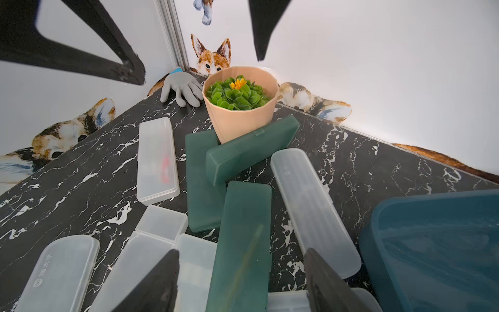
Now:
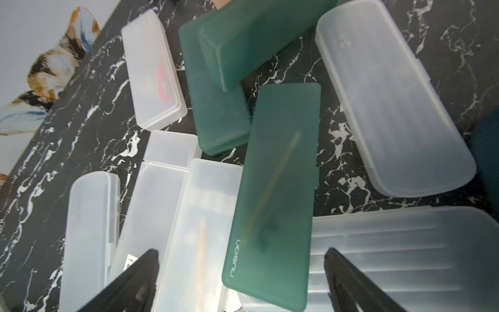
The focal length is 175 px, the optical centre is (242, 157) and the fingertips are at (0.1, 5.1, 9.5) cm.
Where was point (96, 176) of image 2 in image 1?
[78, 239]
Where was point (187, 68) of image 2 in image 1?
[187, 162]
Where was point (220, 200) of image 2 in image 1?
[197, 273]
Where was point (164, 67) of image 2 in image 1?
[169, 158]
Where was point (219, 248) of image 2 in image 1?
out of view
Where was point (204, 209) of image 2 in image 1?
[183, 281]
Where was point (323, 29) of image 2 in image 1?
[274, 161]
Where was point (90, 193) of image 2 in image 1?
[65, 257]
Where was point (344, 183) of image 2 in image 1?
[291, 266]
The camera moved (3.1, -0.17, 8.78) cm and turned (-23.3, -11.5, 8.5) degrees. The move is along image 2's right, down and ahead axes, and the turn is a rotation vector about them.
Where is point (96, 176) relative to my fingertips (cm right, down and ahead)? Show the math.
In image 1: (78, 239)
Lens distortion: small
Corrected for the turn = (78, 239) rotated by (23.3, 11.5, -8.5) degrees = (152, 173)
Disparity in x = 152 - 96 = 56 px
Pixels from centre = 152 - 242 = -90 px
Depth = (focal length × move right - pixels from centre × move ahead) / disparity = (175 × 3.1 - (-90) × 8.78) / 56 = (542.5 - (-790.2)) / 56 = 1332.7 / 56 = 23.8 cm
Right of the camera ≈ -19.8 cm
Down from the camera ≈ 2.3 cm
From the fingertips = (right, down, depth) - fingertips = (-19.8, 2.3, 23.8) - (0.1, 5.1, 9.5) = (-19.9, -2.8, 14.3) cm
Between the fingers? no
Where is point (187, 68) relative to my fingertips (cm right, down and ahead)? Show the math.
In image 1: (187, 162)
Lens distortion: small
Corrected for the turn = (187, 162) rotated by (23.3, 11.5, -8.5) degrees = (218, 95)
Disparity in x = 218 - 187 = 31 px
Pixels from centre = 218 - 242 = -24 px
Depth = (focal length × move right - pixels from centre × move ahead) / disparity = (175 × 3.1 - (-24) × 8.78) / 31 = (542.5 - (-210.72)) / 31 = 753.22 / 31 = 24.3 cm
Right of the camera ≈ -7.6 cm
Down from the camera ≈ -11.6 cm
From the fingertips = (right, down, depth) - fingertips = (-7.6, -11.6, 24.3) - (0.1, 5.1, 9.5) = (-7.7, -16.7, 14.8) cm
Between the fingers? no
